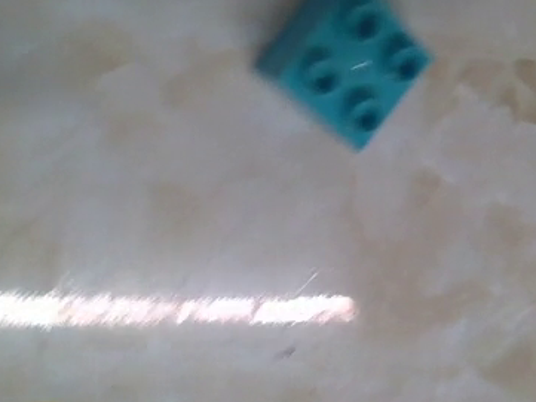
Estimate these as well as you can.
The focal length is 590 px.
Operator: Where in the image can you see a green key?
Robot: This photo doesn't show any green key.
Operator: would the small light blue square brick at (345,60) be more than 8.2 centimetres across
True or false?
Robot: False
